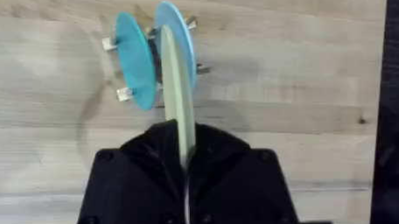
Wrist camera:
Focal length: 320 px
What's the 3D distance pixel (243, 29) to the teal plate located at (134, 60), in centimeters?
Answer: Straight line: 18.2 cm.
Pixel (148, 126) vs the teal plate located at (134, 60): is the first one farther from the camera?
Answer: yep
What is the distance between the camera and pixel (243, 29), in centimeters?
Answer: I'd estimate 46.7 cm.
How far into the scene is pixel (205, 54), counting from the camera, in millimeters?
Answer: Around 454 mm.
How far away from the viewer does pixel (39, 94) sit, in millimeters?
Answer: Somewhere near 397 mm.
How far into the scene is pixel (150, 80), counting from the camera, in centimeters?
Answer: It's roughly 32.9 cm from the lens.
